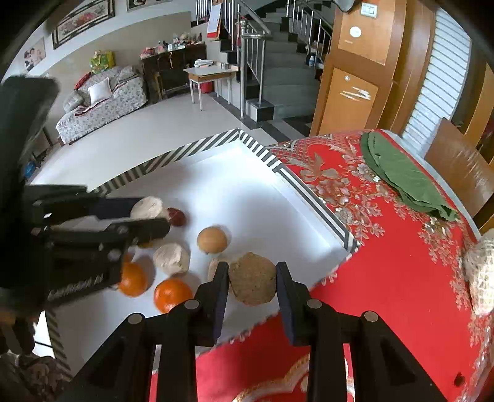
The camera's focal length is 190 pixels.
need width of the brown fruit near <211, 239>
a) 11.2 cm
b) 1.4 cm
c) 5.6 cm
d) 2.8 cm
d)
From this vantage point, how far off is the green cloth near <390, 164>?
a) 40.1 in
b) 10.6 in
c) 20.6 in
b)
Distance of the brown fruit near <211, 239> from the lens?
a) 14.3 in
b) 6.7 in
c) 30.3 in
b)
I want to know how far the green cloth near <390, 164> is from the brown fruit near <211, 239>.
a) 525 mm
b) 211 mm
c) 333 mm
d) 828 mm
c)
